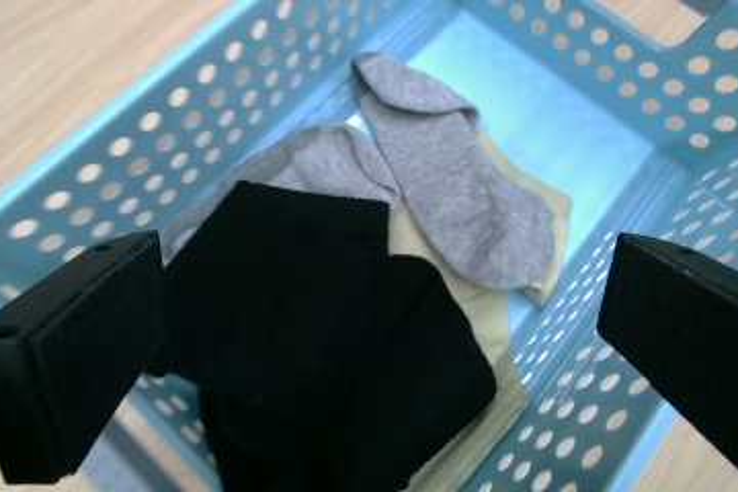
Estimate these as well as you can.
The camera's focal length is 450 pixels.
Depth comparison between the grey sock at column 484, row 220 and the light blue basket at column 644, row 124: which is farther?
The light blue basket
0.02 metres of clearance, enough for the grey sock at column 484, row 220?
Nope
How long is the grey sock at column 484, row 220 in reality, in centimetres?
Approx. 14.7 centimetres
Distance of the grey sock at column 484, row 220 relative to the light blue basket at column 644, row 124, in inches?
Approx. 4.7 inches
